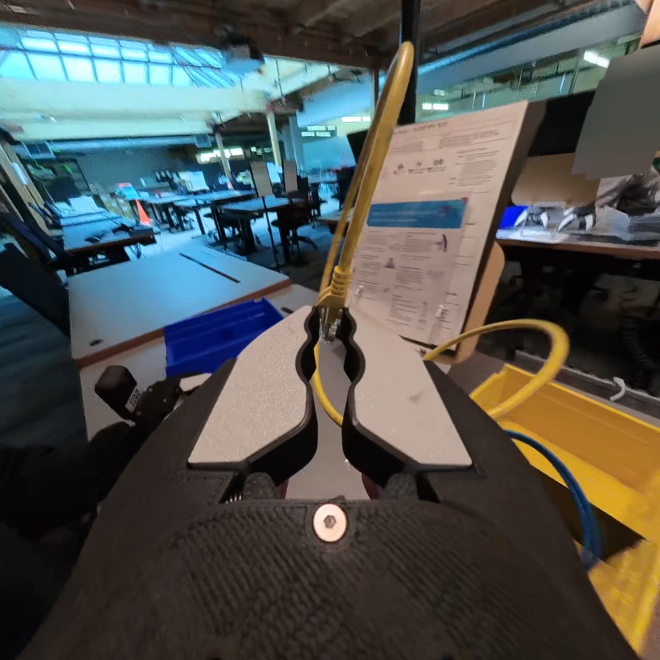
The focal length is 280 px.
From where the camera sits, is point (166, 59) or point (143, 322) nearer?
point (143, 322)

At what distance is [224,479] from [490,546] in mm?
52

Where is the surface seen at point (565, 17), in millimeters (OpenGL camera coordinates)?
(3635, 4830, -4278)

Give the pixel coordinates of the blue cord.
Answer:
[578,500]

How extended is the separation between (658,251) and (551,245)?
0.341 metres

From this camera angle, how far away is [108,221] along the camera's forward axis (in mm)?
3449

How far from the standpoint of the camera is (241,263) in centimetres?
145.2

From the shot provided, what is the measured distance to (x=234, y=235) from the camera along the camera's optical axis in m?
4.900

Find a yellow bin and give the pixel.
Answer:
(571, 439)

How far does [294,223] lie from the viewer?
3854 mm

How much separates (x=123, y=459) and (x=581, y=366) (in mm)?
2073

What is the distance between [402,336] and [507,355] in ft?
5.017

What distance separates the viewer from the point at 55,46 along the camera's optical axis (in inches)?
153.44

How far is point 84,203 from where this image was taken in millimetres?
4813

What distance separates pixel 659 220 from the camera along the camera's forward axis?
116.3 cm

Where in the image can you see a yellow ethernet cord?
[357,228]

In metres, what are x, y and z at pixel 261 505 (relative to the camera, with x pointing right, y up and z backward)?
(-0.013, -0.033, -0.052)

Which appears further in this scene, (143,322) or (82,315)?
(82,315)

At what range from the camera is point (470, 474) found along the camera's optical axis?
6.2cm

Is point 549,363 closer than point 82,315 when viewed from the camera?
Yes

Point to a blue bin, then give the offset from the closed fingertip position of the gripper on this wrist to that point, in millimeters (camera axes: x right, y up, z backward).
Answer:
(217, 335), offset (-325, -24, -656)
